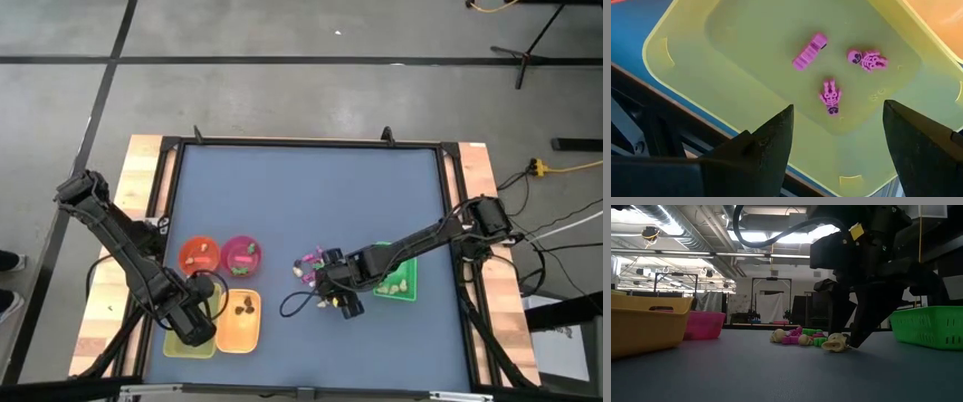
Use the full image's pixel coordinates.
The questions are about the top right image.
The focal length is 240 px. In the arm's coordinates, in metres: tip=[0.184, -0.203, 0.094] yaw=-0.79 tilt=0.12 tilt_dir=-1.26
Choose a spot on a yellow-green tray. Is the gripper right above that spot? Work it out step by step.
Yellow-green tray: at (683, 45)
Where the gripper would land: (812, 51)
Offset right in the picture ≈ -0.091 m
Offset up in the picture ≈ 0.011 m
Picture right, in the arm's axes = (cos(yaw), sin(yaw)) = (cos(-0.79), sin(-0.79)) = (0.704, -0.710)
Picture up, in the arm's axes = (-sin(yaw), cos(yaw)) = (0.710, 0.704)
Move = offset right × picture right + offset up × picture up = -0.091 × (0.704, -0.710) + 0.011 × (0.710, 0.704) = (-0.056, 0.072) m
Target = tip + move = (0.184, -0.203) + (-0.056, 0.072) = (0.128, -0.131) m
Length of the move = √((-0.056)² + 0.072²) = 0.091 m
Lined up (within 0.02 m)? 0.091 ≥ 0.02, so no
